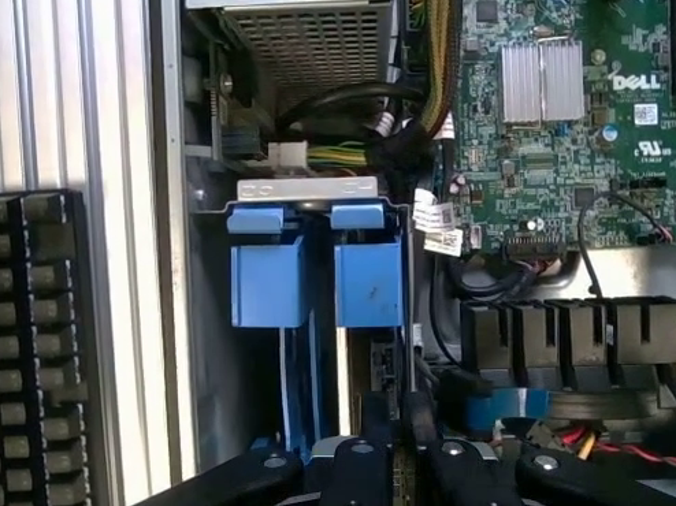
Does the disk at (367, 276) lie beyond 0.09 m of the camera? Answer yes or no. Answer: yes
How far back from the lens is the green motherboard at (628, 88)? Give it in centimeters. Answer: 29.5 cm
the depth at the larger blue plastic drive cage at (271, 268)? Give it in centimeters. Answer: 17.3 cm
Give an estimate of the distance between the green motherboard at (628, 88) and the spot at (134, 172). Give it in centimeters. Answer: 29.8 cm
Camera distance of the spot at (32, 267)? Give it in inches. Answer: 12.4 in
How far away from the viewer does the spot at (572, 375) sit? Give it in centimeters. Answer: 23.0 cm
